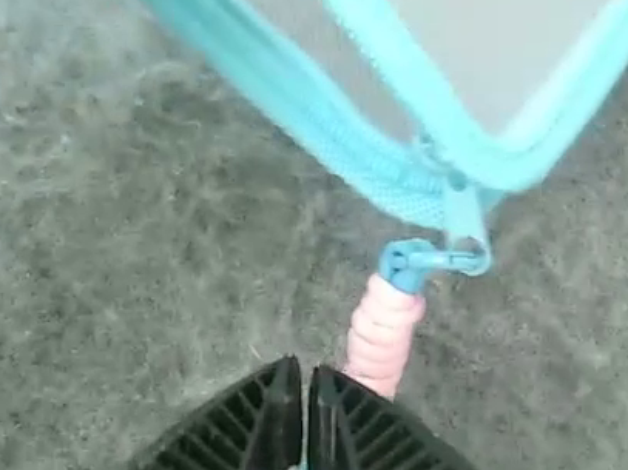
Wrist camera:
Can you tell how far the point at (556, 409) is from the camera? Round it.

The depth is 9 inches.

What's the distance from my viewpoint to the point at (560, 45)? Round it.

The depth is 10 inches.

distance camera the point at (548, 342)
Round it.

9 inches from the camera.

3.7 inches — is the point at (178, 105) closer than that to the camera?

No

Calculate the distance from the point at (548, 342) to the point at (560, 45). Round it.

Just about 4 inches.

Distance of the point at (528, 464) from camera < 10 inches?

Yes

